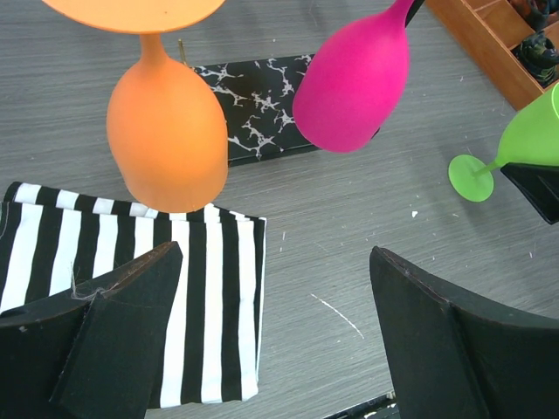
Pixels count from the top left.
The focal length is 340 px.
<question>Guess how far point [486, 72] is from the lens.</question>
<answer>Approximately 22.5 inches.</answer>
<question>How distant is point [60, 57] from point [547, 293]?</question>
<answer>Approximately 27.9 inches.</answer>
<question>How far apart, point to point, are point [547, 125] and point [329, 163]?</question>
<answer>Approximately 9.3 inches.</answer>
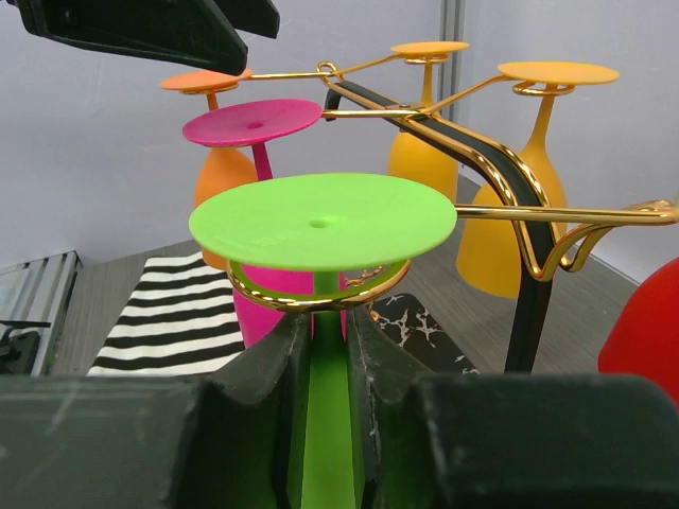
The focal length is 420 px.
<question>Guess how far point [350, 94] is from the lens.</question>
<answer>Approximately 12.2 inches.</answer>
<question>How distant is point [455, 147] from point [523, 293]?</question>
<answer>Approximately 3.0 inches.</answer>
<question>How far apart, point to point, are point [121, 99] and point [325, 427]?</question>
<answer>Approximately 26.0 inches.</answer>
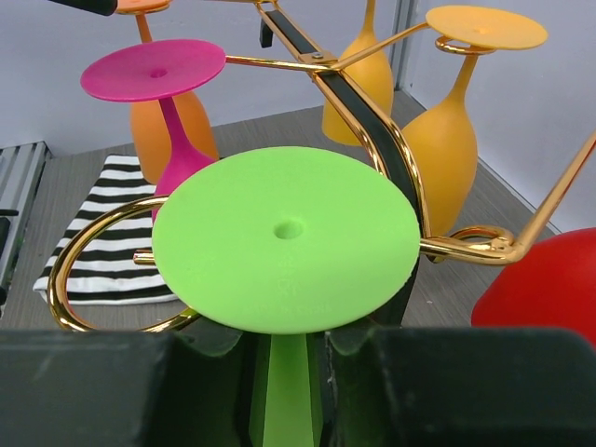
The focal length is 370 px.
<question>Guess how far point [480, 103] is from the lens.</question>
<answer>Approximately 22.9 inches.</answer>
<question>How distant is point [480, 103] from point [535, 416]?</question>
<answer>Approximately 25.9 inches.</answer>
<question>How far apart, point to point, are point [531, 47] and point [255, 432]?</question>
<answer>Approximately 9.7 inches.</answer>
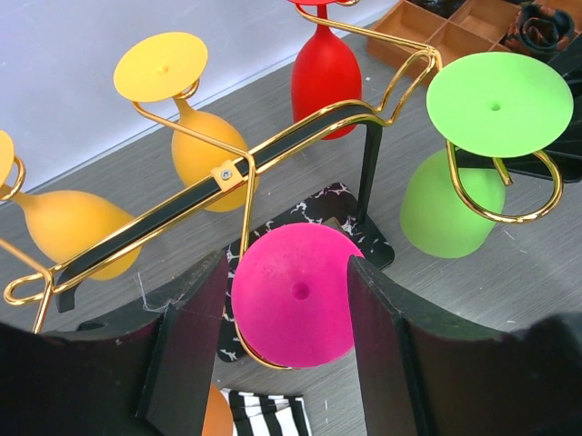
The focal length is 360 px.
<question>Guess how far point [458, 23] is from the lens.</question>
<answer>Approximately 23.6 inches.</answer>
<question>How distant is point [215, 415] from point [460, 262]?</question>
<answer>Approximately 13.8 inches.</answer>
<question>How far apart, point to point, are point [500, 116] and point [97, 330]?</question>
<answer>Approximately 8.4 inches.</answer>
